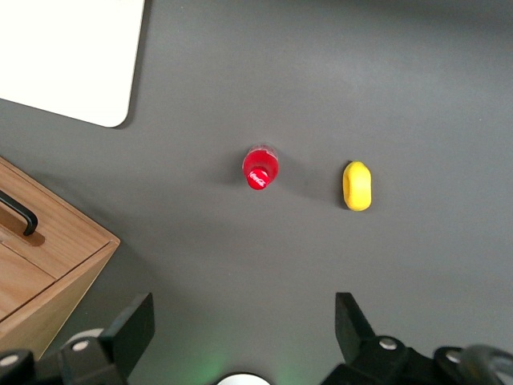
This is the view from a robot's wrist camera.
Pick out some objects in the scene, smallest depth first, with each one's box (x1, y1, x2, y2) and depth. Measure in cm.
1. red bottle: [242, 144, 279, 190], 37.8 cm
2. wooden drawer cabinet: [0, 158, 119, 358], 41.7 cm
3. yellow object: [342, 161, 371, 211], 50.5 cm
4. white board: [0, 0, 144, 127], 50.8 cm

